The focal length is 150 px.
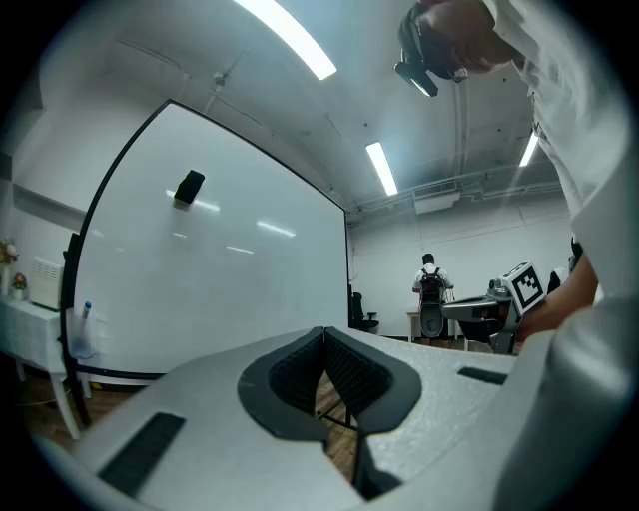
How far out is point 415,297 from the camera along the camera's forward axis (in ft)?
10.089

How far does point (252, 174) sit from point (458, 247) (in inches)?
159.29

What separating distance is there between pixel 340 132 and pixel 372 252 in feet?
9.557

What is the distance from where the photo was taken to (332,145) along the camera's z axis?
7.285 ft

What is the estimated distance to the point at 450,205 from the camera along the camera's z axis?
2752 mm

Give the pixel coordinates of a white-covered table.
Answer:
[30, 328]

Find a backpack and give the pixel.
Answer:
(431, 290)

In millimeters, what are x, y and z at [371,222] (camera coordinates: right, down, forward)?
(1438, -913, 4143)

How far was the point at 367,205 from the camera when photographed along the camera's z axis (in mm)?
3364

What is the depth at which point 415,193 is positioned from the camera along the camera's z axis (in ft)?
9.106

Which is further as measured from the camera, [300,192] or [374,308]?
[374,308]

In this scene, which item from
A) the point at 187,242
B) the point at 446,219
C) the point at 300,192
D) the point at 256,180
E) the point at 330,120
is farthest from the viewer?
the point at 446,219

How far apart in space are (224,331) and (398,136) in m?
3.179

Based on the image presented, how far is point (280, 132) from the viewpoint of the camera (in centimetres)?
189.6

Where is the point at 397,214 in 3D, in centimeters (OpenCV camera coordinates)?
(205.3, -107.6, 374.8)

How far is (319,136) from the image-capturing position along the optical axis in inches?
80.64

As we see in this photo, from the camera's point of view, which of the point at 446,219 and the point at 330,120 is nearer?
the point at 330,120

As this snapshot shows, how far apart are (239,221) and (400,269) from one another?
371.6cm

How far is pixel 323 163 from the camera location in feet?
8.437
